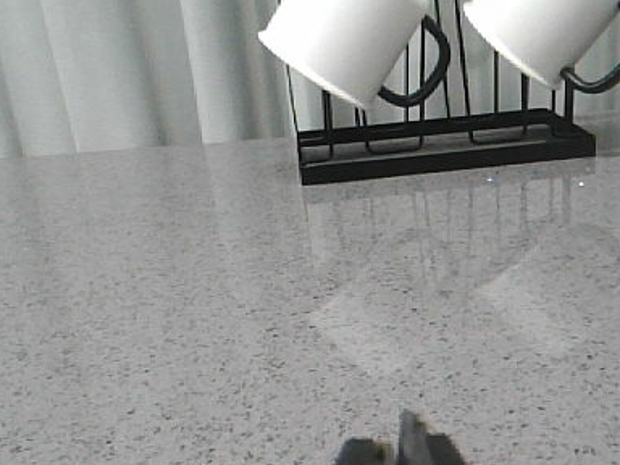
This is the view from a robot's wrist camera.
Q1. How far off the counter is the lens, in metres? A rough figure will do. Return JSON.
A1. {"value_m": 0.16}

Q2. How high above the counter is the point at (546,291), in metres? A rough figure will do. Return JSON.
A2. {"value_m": 0.00}

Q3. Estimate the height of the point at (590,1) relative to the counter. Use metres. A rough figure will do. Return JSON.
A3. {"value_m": 0.11}

